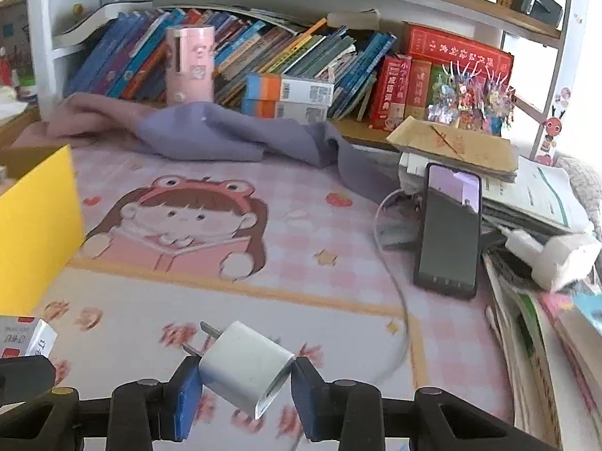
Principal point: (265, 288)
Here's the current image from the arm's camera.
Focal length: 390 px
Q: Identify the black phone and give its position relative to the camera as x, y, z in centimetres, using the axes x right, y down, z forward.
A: [23.2, -5.6, 39.4]
